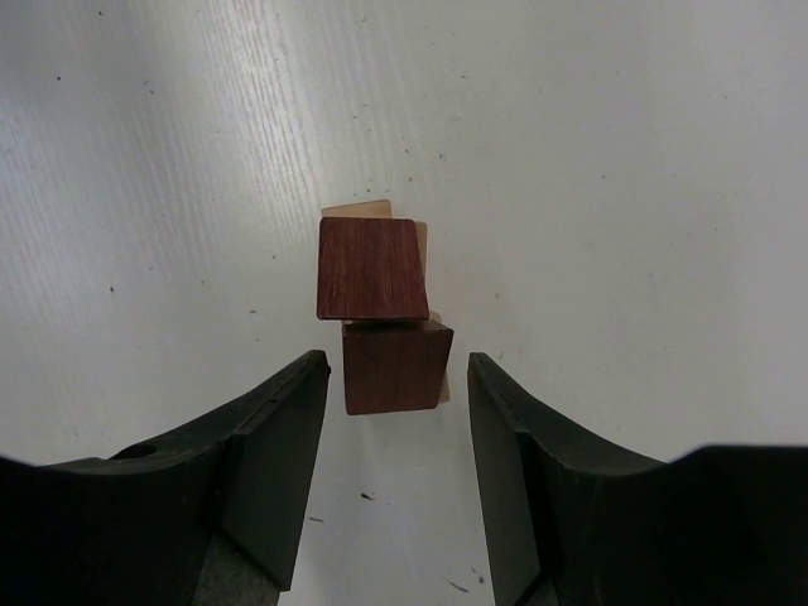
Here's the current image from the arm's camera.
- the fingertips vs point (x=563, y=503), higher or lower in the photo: Higher
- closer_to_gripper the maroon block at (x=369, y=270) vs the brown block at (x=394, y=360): The brown block
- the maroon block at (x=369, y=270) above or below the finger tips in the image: Above
